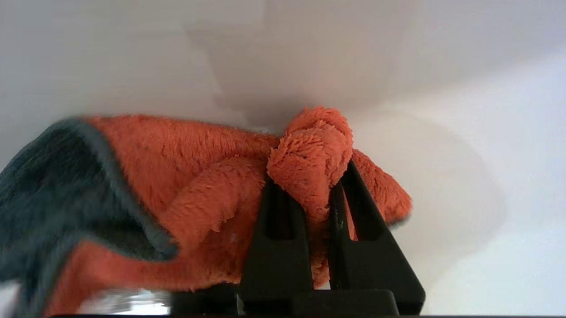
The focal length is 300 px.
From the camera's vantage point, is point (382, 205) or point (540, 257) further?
point (540, 257)

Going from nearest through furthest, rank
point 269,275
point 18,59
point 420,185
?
point 269,275 < point 18,59 < point 420,185

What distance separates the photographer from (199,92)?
131 millimetres

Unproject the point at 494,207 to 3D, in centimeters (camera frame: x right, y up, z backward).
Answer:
(11.9, -2.7, -16.4)

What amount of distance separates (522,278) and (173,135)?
0.658 feet

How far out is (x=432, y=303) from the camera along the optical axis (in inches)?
6.33

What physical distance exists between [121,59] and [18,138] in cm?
6.5

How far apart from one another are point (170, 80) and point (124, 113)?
28 mm

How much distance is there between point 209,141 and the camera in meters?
0.124

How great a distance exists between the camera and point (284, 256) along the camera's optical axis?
78mm

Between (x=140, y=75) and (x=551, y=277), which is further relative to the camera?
(x=551, y=277)

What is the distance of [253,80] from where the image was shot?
0.428 ft

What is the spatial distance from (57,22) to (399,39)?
0.397ft

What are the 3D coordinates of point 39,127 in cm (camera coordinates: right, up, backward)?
(-10.6, 1.4, -12.7)

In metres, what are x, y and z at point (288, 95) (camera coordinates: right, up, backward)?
(0.003, 0.029, -0.137)

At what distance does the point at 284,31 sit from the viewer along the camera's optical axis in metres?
0.117

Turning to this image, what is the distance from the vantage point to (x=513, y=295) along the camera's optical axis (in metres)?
0.162

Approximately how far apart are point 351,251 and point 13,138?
0.487 feet

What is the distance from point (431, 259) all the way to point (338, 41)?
12.7 centimetres

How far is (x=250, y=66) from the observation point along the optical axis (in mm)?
125

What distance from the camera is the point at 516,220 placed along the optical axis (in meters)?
0.165

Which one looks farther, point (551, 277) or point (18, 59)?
point (551, 277)

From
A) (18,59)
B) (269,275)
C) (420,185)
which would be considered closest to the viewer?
(269,275)
